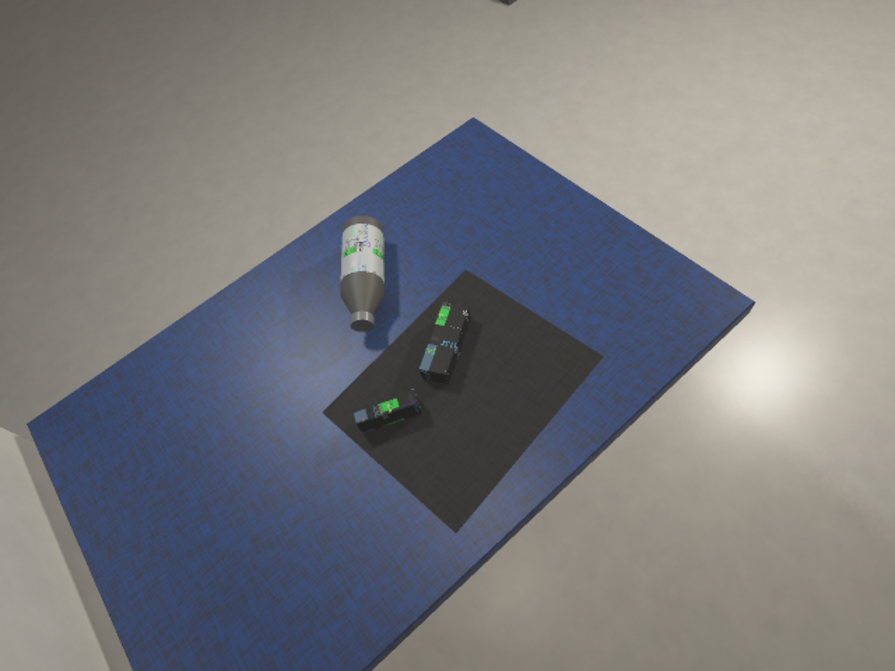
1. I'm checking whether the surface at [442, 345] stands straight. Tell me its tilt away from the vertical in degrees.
90
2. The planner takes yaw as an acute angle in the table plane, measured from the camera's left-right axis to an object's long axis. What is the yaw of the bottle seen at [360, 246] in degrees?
86
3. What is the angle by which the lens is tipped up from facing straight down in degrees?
32
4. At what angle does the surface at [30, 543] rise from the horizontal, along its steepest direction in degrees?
90
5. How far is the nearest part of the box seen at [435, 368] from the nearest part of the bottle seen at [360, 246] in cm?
7.8
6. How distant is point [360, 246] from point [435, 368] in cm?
20.5
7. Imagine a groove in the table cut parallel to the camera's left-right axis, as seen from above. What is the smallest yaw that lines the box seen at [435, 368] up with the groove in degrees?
73
